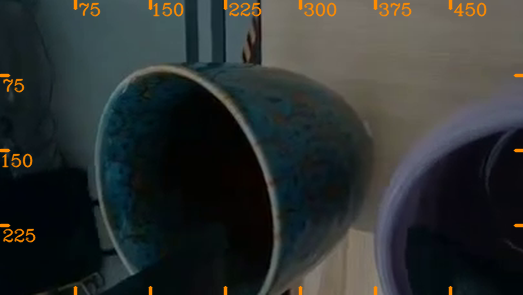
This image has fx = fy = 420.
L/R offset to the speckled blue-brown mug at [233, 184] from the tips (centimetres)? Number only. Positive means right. -3.7
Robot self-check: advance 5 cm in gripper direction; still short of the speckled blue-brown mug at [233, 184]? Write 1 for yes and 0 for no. 1
